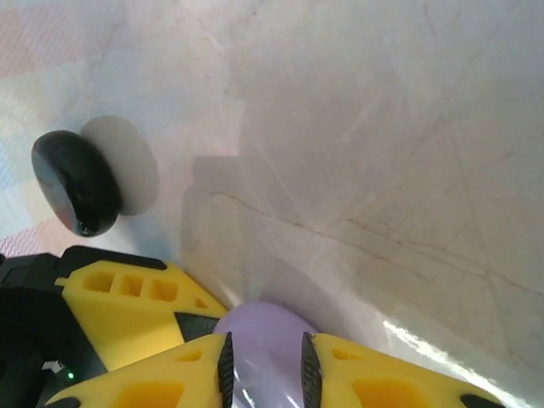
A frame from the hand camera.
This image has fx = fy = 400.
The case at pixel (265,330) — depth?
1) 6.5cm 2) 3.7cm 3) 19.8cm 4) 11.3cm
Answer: 4
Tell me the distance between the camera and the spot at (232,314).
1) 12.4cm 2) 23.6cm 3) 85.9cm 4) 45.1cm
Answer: 1
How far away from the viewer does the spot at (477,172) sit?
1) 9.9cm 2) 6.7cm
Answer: 2
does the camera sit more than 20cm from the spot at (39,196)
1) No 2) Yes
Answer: 2
